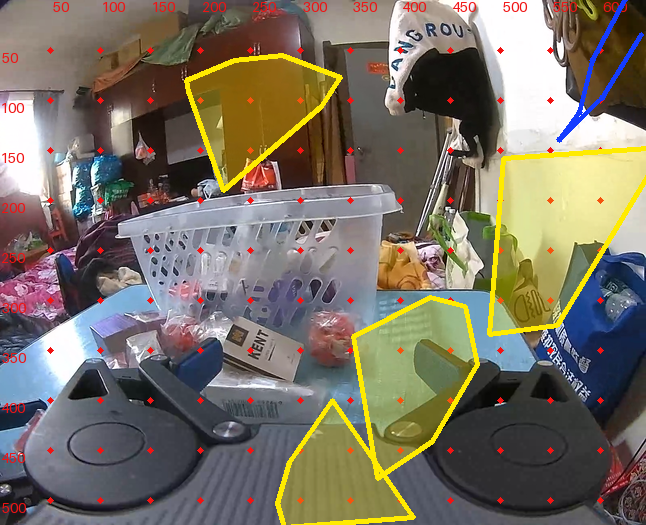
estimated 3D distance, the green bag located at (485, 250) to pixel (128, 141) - 3.474 m
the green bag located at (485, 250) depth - 0.666 m
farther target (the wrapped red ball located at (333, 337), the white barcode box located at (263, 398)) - the wrapped red ball
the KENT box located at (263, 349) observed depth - 0.214 m
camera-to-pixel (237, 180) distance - 2.523 m
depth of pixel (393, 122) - 2.400 m
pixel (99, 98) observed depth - 2.479 m
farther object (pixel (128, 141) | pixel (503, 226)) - pixel (128, 141)
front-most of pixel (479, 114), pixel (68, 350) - pixel (68, 350)
